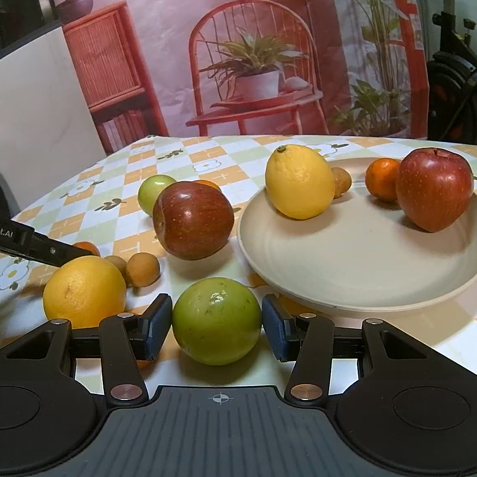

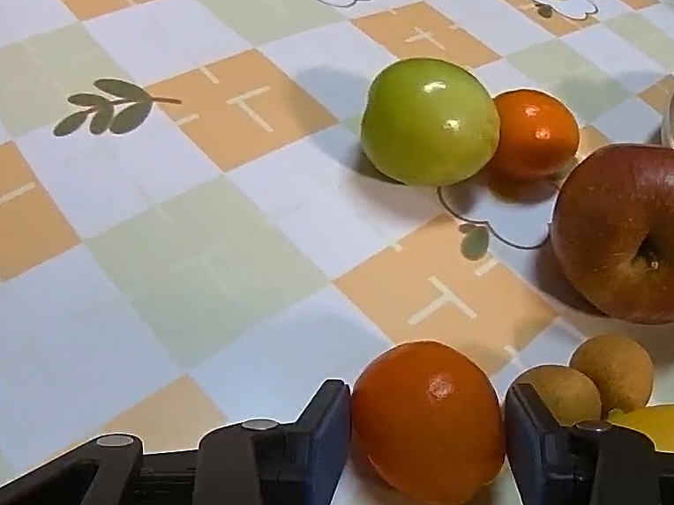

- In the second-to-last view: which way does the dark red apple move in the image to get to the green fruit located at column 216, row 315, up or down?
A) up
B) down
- B
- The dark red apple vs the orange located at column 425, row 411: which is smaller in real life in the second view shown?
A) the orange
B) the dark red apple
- A
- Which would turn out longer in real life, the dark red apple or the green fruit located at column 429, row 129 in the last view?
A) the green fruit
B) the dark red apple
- B
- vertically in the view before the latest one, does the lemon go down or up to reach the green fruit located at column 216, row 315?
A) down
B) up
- A
